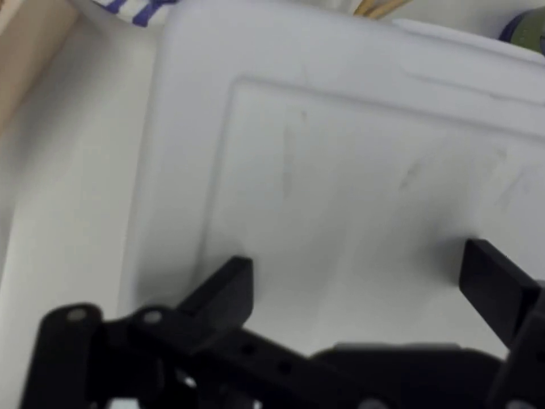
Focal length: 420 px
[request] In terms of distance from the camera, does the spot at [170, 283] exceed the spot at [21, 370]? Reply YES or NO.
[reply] NO
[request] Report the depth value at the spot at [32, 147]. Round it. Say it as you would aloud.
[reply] nine inches
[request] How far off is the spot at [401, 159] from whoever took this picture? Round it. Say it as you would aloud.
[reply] six inches
